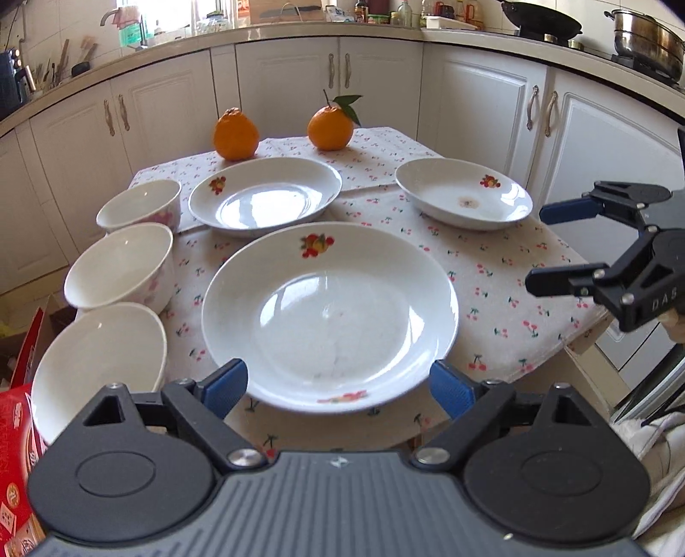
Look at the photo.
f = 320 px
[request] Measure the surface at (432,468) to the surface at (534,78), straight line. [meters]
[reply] Roughly 1.016 m.
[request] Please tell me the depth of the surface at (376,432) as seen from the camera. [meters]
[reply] Roughly 0.179 m from the viewpoint.
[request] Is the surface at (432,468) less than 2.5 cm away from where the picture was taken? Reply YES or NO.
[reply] NO
